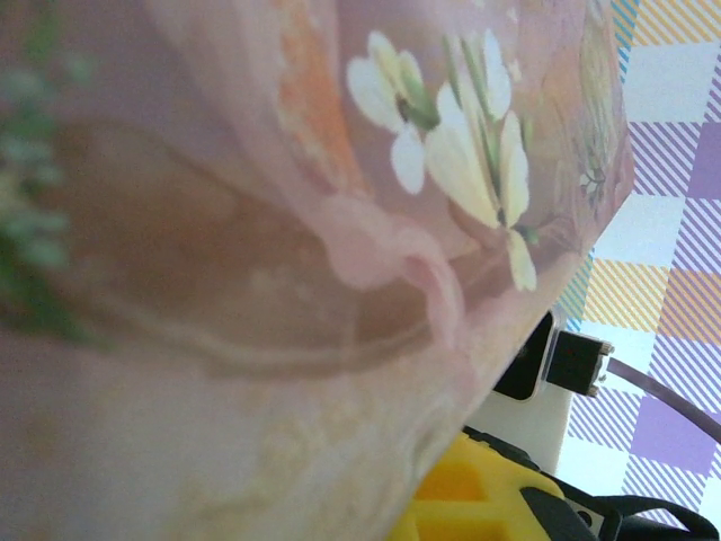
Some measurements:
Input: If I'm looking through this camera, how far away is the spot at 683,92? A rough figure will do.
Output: approx. 52 cm
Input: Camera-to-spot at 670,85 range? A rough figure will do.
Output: approx. 53 cm
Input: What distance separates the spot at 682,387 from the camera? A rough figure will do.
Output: approx. 57 cm
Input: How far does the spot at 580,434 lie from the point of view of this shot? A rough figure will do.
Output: approx. 63 cm
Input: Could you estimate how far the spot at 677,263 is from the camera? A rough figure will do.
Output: approx. 55 cm
